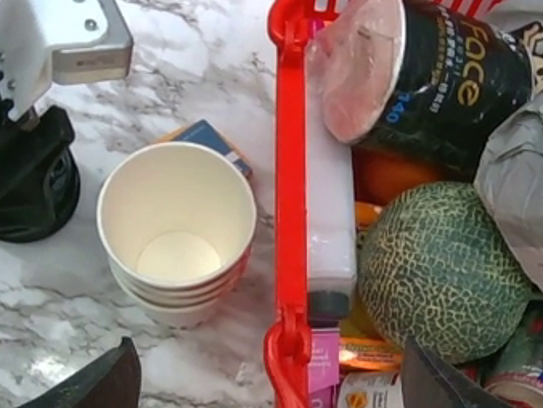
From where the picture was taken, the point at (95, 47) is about 32.2 cm away.
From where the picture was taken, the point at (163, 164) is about 38.8 cm away.
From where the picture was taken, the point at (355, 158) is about 49.9 cm away.
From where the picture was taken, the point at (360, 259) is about 41.5 cm away.
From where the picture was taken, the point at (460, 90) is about 38.1 cm away.
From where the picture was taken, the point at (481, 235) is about 37.1 cm away.
